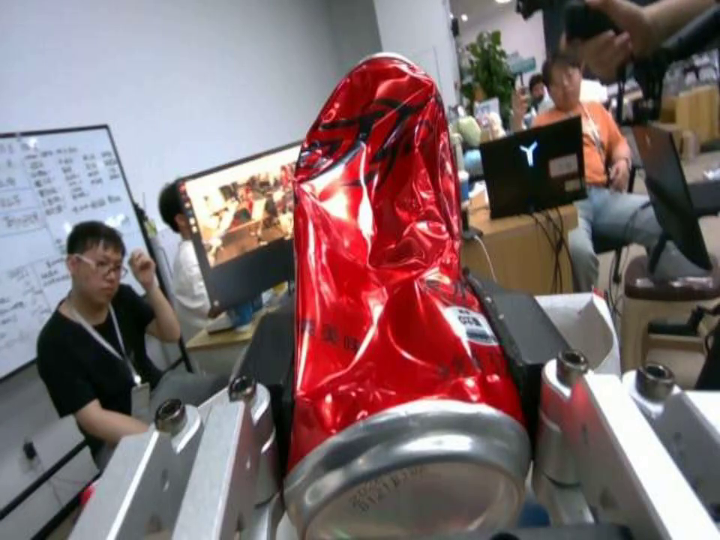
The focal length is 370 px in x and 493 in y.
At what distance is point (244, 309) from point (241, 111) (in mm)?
2688

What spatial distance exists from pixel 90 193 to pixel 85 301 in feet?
3.729

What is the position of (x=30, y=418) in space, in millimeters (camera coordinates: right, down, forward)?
(-1893, 634, 2081)

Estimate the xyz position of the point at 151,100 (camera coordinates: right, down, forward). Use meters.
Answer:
(-1.596, -0.992, 2.785)

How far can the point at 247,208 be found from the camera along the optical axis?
128.4 cm

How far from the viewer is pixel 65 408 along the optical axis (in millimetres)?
1390

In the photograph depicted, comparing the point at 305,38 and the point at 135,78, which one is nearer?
the point at 135,78

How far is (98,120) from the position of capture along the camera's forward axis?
243.6 cm

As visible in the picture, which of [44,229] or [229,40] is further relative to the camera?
[229,40]

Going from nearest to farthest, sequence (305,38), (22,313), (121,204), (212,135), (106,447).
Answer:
(106,447), (22,313), (121,204), (212,135), (305,38)

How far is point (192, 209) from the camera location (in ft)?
3.908

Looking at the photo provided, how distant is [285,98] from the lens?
167.69 inches

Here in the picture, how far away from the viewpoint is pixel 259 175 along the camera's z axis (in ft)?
4.267

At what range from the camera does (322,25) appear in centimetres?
523.4

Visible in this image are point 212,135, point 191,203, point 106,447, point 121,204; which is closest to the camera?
point 191,203

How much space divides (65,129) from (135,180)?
46.3 centimetres

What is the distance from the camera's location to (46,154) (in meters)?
2.129

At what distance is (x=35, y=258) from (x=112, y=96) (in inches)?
39.70

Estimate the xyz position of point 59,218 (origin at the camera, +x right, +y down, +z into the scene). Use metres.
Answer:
(-1.781, -0.241, 2.149)

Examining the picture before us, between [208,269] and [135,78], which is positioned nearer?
[208,269]

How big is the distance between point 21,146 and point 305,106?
306.6 cm

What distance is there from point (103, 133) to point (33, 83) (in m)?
0.386

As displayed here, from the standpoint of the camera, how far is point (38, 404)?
212.3 centimetres
